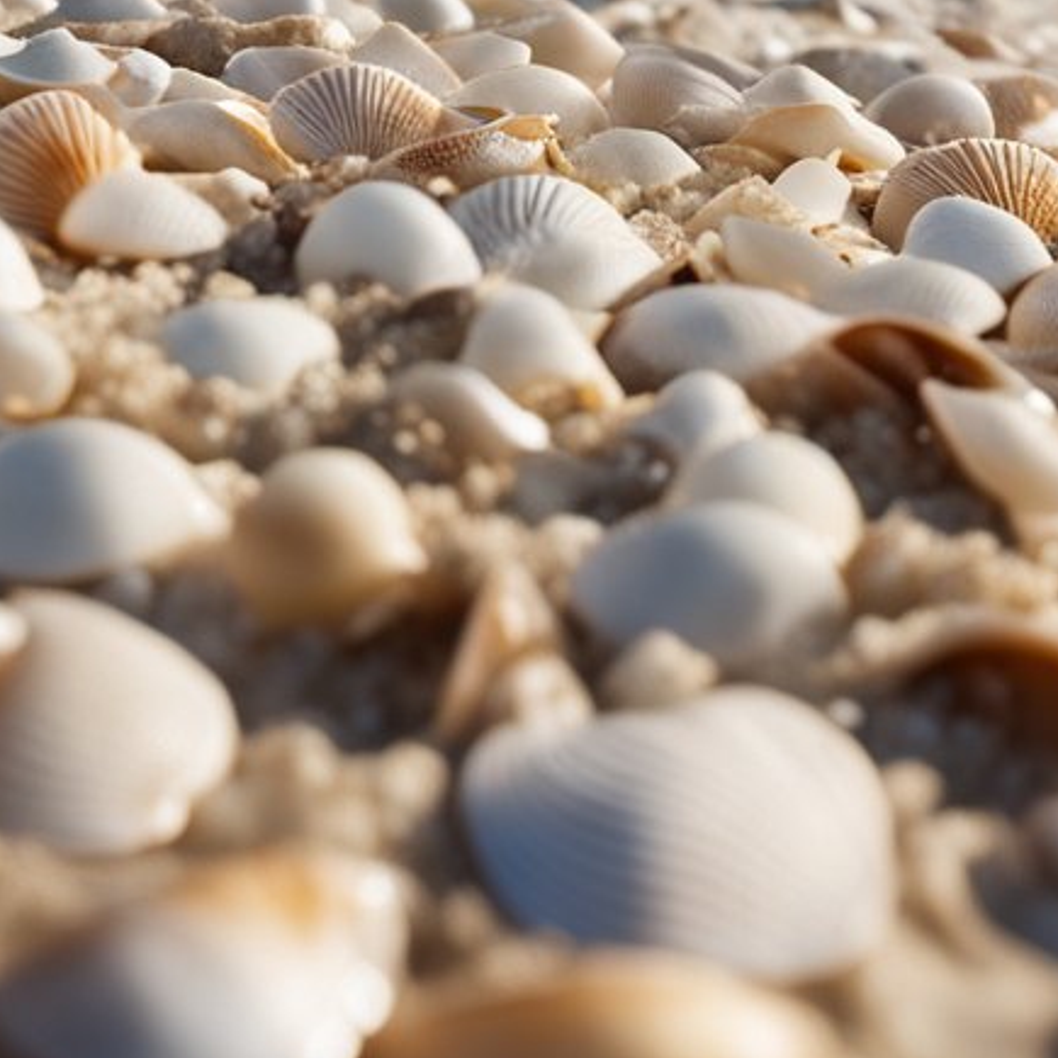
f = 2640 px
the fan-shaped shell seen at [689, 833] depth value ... 26 centimeters.
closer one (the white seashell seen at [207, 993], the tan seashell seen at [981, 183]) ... The white seashell.
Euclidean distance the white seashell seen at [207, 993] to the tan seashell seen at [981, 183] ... 26 centimeters.
